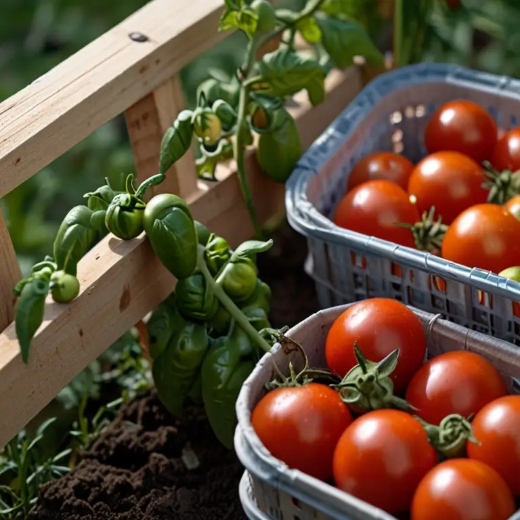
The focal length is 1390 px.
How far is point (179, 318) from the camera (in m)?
1.06
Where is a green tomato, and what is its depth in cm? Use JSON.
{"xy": [172, 233], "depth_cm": 99.1}
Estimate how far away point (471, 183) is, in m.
1.13
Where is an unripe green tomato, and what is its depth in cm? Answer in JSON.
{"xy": [124, 217], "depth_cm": 100.2}
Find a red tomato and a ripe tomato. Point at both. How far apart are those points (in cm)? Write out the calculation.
Red tomato: at (302, 426), depth ≈ 91.4 cm
Ripe tomato: at (384, 458), depth ≈ 88.4 cm
Offset in the image plane ≈ 5.4 cm
Depth offset = 91.4 - 88.4 = 3.0 cm
Distance = √(offset in the image plane² + depth offset²) = √(5.4² + 3.0²) = 6.2 cm
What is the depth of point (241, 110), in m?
1.14
